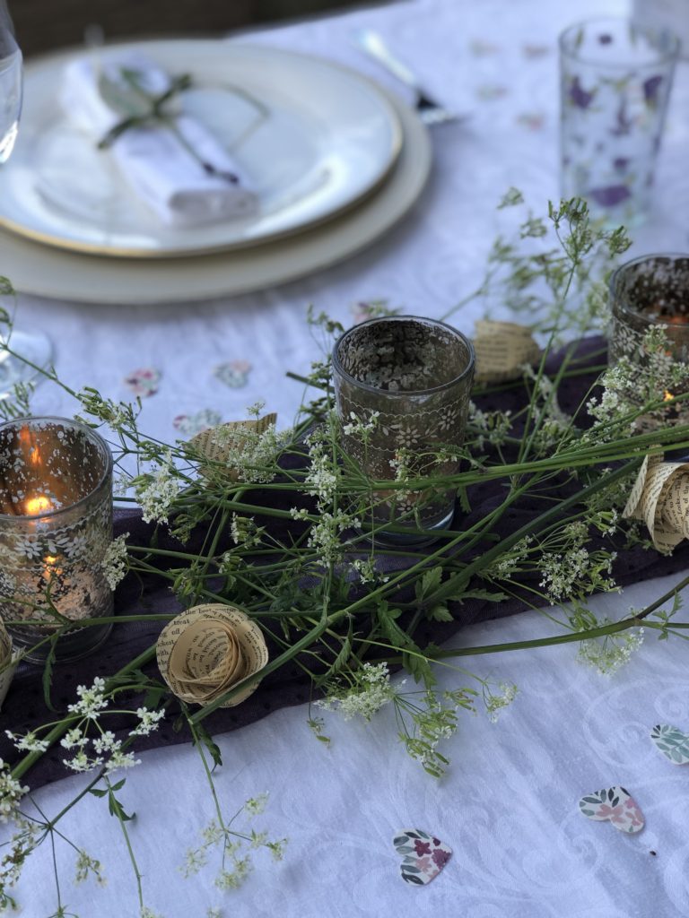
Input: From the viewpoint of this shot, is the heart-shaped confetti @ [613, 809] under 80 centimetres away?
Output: yep
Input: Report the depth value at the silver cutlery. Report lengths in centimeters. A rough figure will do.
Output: 102
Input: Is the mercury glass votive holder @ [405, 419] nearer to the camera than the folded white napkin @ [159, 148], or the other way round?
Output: mercury glass votive holder
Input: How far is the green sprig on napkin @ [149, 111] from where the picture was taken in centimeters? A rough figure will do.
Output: 93
